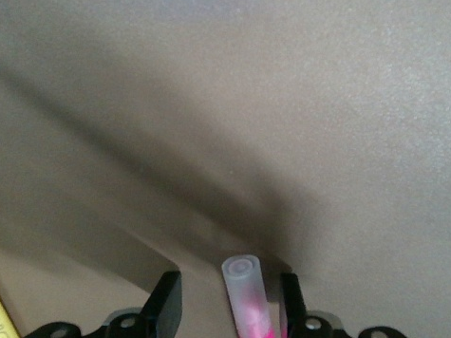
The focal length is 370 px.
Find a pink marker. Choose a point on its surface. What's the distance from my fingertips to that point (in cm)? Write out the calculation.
Where the fingertips would meet: pixel (229, 309), depth ≈ 16.4 cm
Pink marker: pixel (242, 272), depth ≈ 14.4 cm
Ahead = object depth − fingertip depth = 14.4 − 16.4 = -2.0 cm
Right of the fingertips ≈ 0.6 cm
Down from the fingertips ≈ -2.2 cm
Straight-line distance = √(ahead² + right² + down²) = √((-2.0)² + 0.6² + (-2.2)²) = 3.0 cm
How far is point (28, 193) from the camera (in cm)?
14.0
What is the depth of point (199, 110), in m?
0.127
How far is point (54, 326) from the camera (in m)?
0.111
